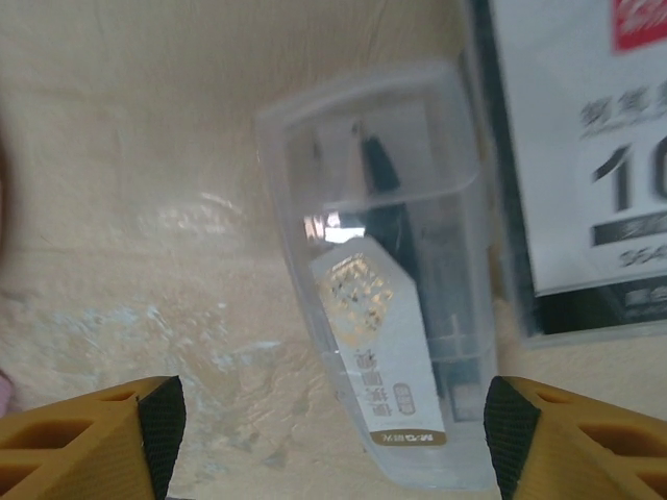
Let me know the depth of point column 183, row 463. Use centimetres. 19 cm.
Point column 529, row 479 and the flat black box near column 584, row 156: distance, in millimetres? 61 mm.
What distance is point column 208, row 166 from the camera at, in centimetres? 10 cm.
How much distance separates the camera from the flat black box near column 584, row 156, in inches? 3 in.
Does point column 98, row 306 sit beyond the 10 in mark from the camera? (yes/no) No.
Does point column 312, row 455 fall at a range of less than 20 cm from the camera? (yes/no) Yes.
